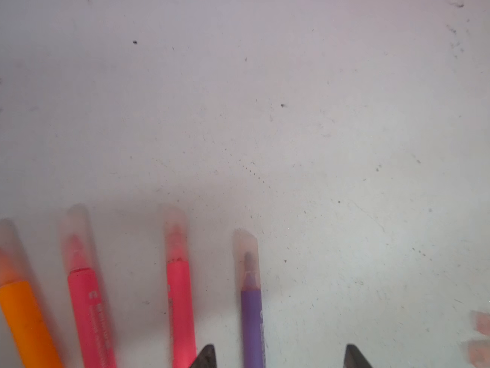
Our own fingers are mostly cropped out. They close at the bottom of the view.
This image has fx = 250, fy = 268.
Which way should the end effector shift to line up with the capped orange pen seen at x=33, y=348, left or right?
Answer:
Left!
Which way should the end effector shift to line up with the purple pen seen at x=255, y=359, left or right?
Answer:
Left!
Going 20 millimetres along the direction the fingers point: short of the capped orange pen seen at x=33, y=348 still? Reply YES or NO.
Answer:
YES.
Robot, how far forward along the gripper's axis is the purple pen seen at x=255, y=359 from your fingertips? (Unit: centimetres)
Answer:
Roughly 5.1 centimetres.
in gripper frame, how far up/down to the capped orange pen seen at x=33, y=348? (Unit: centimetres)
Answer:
4.1 centimetres down.
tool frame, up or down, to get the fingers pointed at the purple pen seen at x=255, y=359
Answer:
Down.
